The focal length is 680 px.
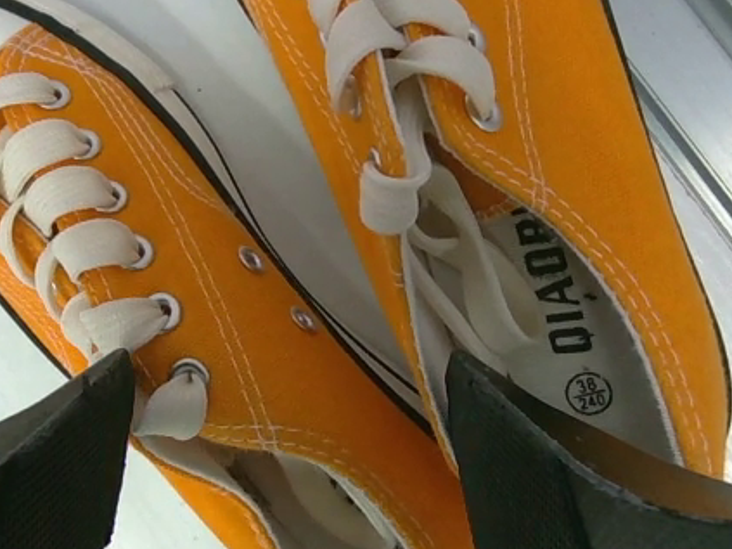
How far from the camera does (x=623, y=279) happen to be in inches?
5.09

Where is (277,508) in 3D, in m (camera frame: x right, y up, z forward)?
(-0.020, -0.052, 0.151)

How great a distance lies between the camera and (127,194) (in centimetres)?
15.0

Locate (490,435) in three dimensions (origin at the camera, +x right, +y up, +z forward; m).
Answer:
(0.021, -0.028, 0.120)

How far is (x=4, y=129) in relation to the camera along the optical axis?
0.505 ft

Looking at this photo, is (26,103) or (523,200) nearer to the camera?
(523,200)

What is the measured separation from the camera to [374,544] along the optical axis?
155 millimetres

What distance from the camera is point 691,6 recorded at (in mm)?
188

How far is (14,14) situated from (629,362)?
0.167m

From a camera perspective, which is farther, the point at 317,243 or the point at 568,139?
the point at 317,243

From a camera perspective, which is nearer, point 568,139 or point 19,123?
point 568,139

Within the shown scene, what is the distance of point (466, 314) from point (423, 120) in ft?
0.136

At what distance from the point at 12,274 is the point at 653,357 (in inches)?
5.74

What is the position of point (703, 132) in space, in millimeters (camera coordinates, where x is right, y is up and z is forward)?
(90, 38, 189)

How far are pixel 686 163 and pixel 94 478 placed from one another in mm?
167

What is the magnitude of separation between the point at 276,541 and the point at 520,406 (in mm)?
64

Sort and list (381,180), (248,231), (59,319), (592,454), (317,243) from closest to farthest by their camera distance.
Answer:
(592,454)
(381,180)
(59,319)
(248,231)
(317,243)

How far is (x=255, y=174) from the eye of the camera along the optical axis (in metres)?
0.210

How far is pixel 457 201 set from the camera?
0.458 feet

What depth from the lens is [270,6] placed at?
14.7cm

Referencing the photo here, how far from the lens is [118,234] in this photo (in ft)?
0.471

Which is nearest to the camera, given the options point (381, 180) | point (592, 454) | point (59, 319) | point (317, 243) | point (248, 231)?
point (592, 454)

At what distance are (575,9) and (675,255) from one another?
0.051m
